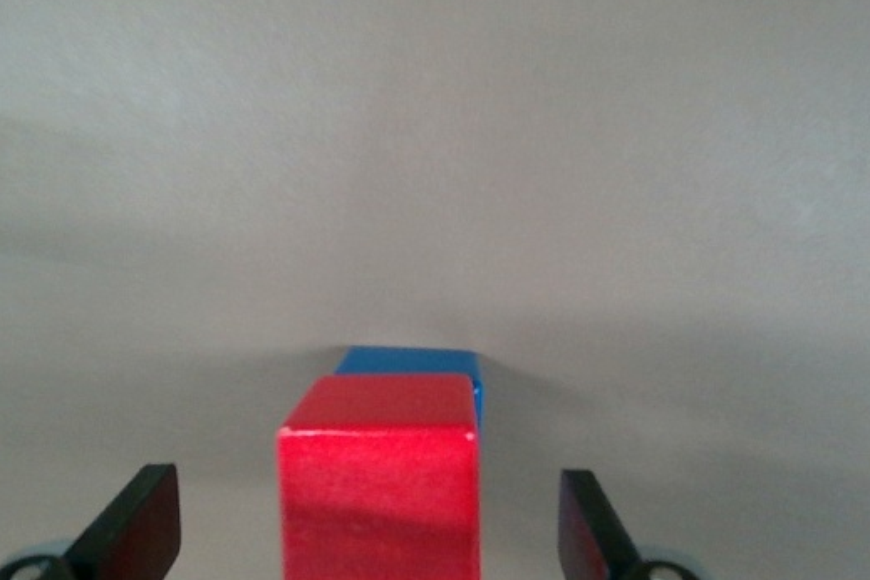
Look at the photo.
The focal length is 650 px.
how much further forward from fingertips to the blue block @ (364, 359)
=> 8 centimetres more.
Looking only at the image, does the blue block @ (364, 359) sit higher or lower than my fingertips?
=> In the image, the blue block @ (364, 359) appears higher than the fingertips.
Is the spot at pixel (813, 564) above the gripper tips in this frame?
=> No.
